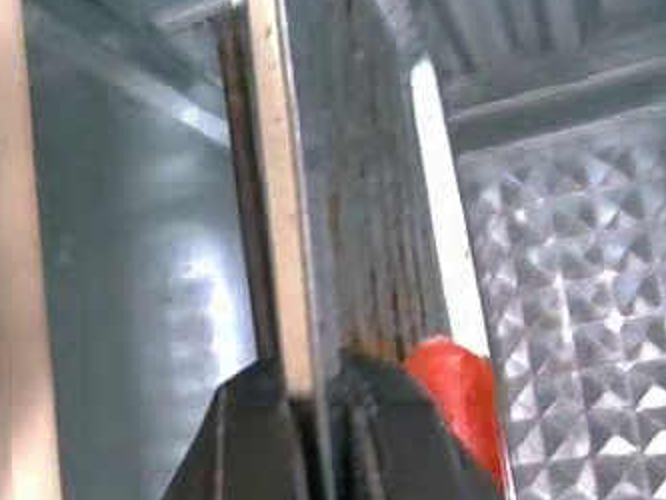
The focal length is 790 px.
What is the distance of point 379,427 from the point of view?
7.2 centimetres

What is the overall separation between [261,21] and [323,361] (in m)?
0.040

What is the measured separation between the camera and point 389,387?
78 mm

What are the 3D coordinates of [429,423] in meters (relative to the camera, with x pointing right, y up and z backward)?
(0.009, -0.016, -0.074)

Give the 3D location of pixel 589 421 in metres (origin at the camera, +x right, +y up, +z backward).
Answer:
(0.110, -0.074, -0.347)

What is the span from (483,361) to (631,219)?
0.232 m

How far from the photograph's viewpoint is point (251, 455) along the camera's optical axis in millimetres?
68

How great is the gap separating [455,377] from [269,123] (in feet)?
0.252

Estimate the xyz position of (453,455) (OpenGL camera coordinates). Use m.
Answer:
(0.011, -0.018, -0.071)

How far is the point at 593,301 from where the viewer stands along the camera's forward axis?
361 mm

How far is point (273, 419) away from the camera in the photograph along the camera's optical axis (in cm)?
7.2

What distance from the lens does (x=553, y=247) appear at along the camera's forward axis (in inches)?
14.61

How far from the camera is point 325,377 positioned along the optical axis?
79mm

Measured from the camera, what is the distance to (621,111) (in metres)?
0.380

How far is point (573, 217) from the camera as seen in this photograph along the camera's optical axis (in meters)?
0.373
